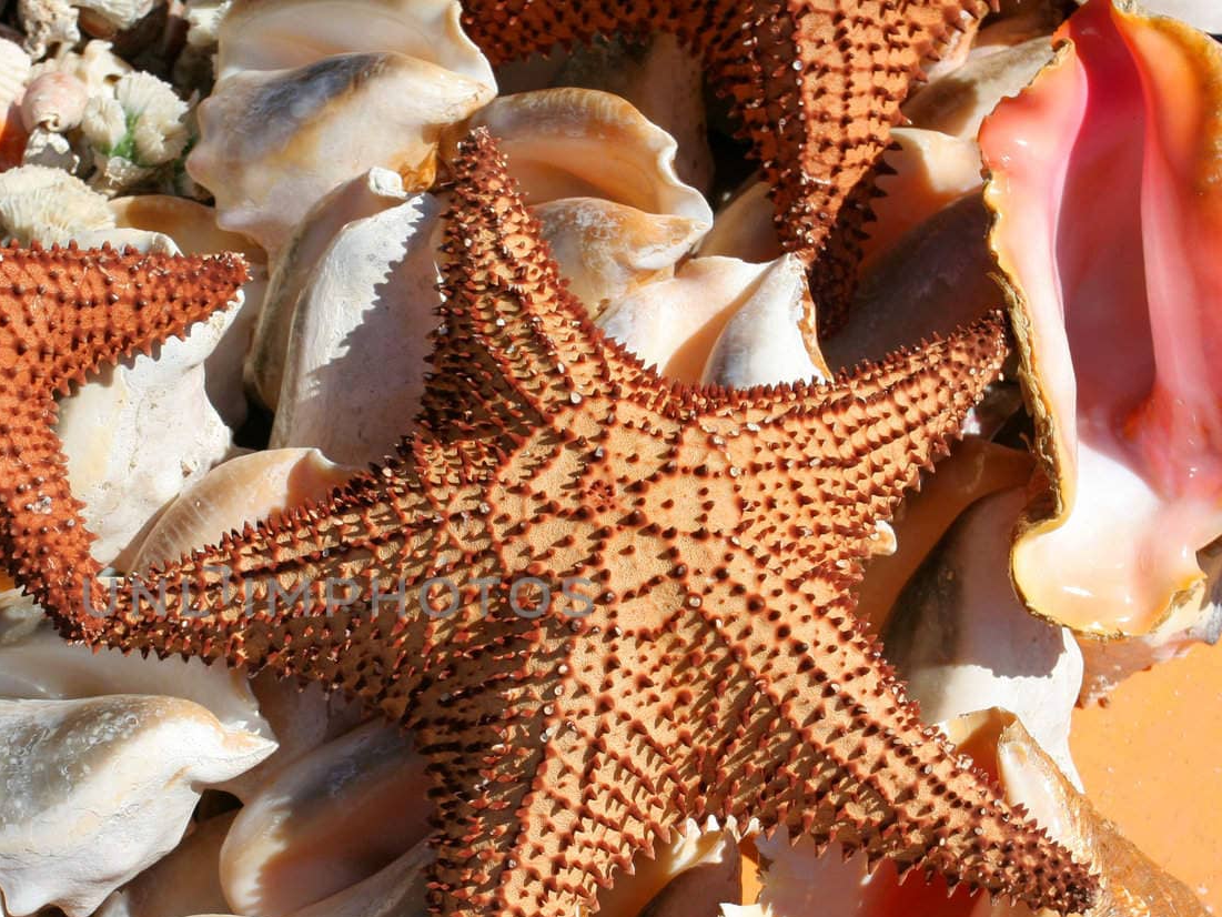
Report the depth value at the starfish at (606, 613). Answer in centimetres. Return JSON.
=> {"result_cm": 53.0}
